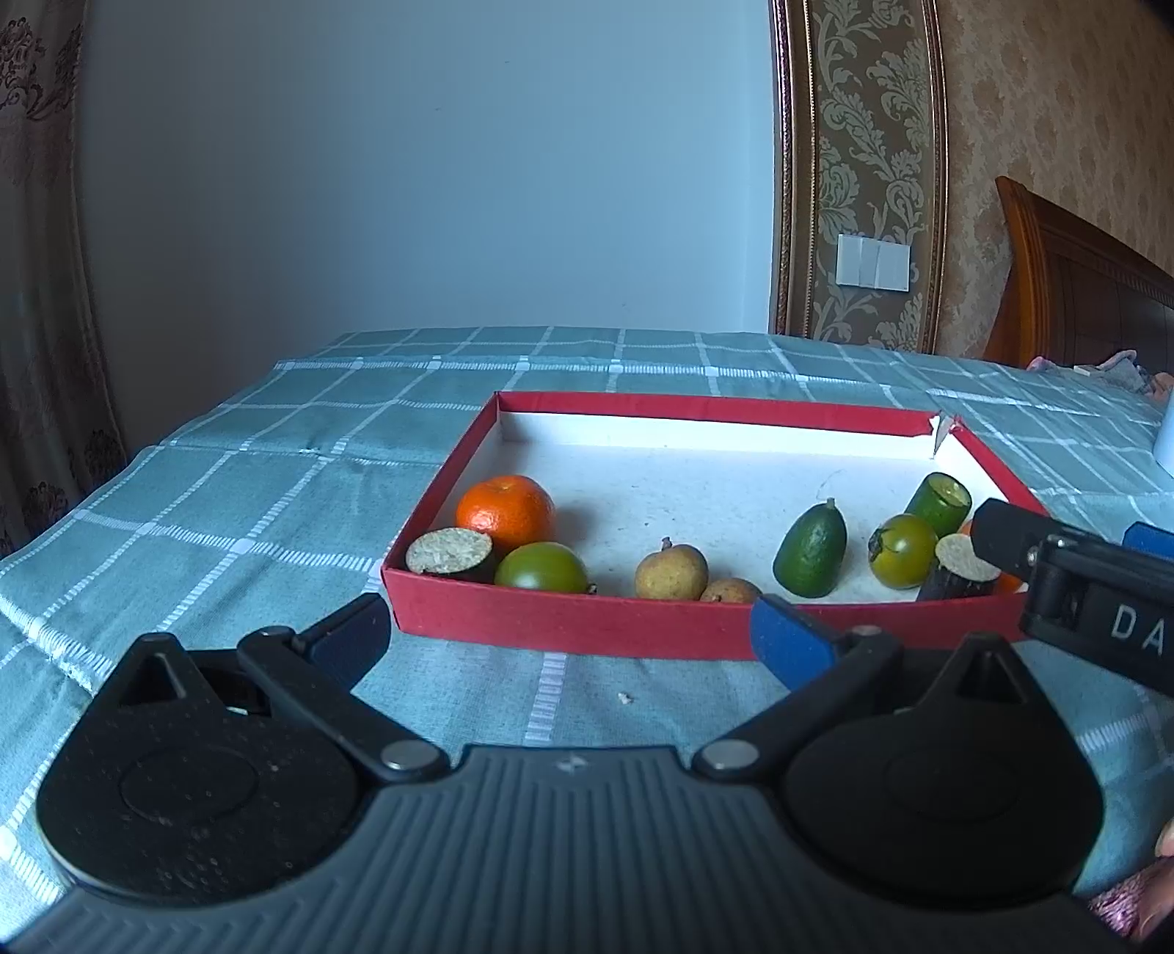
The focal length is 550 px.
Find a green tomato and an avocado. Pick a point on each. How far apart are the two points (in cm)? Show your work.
Green tomato: pixel (544, 567), depth: about 19.4 cm
Avocado: pixel (811, 549), depth: about 21.1 cm
Gap in the image plane: about 11.0 cm
Depth gap = 21.1 - 19.4 = 1.7 cm
Distance = sqrt(gap in the image plane^2 + depth gap^2) = sqrt(11.0^2 + 1.7^2) = 11.1 cm
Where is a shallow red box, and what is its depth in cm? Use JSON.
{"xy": [558, 624], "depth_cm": 18.7}
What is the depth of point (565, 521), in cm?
27.3
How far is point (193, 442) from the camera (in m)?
0.38
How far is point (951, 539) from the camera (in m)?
0.19
